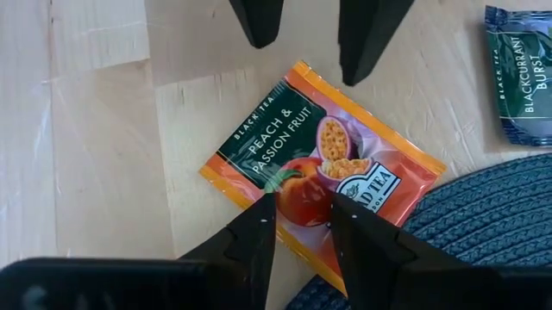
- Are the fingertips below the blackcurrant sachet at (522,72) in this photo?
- Yes.
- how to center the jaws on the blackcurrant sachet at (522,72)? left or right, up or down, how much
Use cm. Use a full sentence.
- The sideways and vertical offset from the gripper's axis to the blackcurrant sachet at (522,72) is 9.2 centimetres to the right and 4.9 centimetres up.
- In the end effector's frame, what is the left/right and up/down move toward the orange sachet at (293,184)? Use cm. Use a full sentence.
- You point straight at the orange sachet at (293,184) after moving 0.4 centimetres to the left and 0.8 centimetres up.
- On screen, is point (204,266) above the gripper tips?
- No.
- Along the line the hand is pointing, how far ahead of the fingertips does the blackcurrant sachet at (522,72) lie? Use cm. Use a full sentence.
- The axial distance from the jaws to the blackcurrant sachet at (522,72) is 2.6 centimetres.
